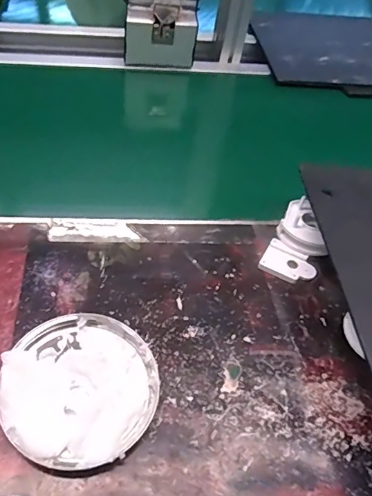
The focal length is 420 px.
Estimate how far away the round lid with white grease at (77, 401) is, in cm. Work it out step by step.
Opposite edges: (0, 389), (160, 389)
Physical size ≈ 13.7 cm
Apparent size = 160 - 0 = 160 px
Depth = focal length × physical size / apparent size = 420 × 13.7 / 160 = 36.0 cm
